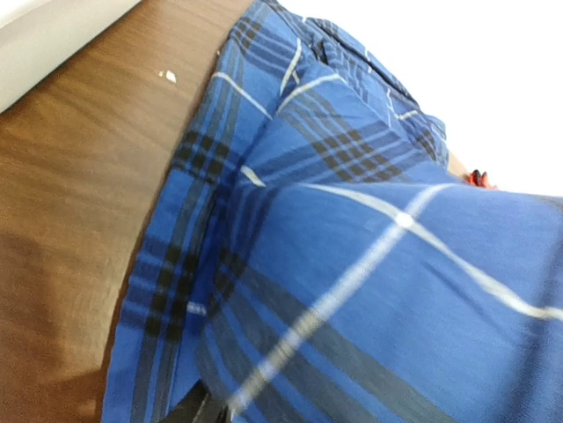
the spot at [67, 234] or the spot at [387, 18] in front: the spot at [67, 234]
lens-to-spot at [288, 61] distance: 20.6 cm
greater camera distance (the spot at [193, 239], the spot at [408, 46]): the spot at [408, 46]
distance camera to the spot at [269, 65]: 19.9 cm
direct distance the spot at [89, 204]–the spot at [387, 18]: 35.8 cm
camera-to-spot at [89, 204] distance: 11.3 cm
